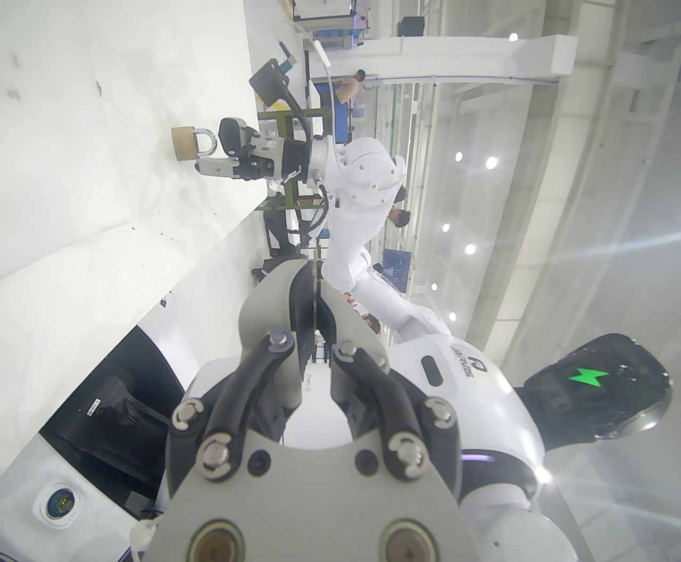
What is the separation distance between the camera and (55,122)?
7.55 inches

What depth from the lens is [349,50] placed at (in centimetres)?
400.8

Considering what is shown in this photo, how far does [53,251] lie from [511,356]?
5.966 meters

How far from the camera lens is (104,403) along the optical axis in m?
0.591

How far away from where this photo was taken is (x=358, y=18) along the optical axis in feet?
13.750

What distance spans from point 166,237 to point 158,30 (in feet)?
0.915

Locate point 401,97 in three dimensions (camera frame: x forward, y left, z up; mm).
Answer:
(4799, -1548, 3625)

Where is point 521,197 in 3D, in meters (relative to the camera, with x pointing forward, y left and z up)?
(3.810, -3.109, 1.341)

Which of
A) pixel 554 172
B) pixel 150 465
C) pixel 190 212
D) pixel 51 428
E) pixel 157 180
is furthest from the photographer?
pixel 554 172

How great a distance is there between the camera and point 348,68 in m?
4.137

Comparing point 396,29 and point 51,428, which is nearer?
point 51,428

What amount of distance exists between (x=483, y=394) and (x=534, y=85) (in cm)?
514.0

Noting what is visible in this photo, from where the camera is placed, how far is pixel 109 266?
258 millimetres

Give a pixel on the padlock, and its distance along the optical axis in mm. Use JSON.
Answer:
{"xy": [186, 143], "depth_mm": 358}

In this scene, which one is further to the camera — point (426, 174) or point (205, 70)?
point (426, 174)

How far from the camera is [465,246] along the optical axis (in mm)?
5004

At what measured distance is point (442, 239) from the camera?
559.3 cm

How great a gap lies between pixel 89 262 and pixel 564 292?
5061mm
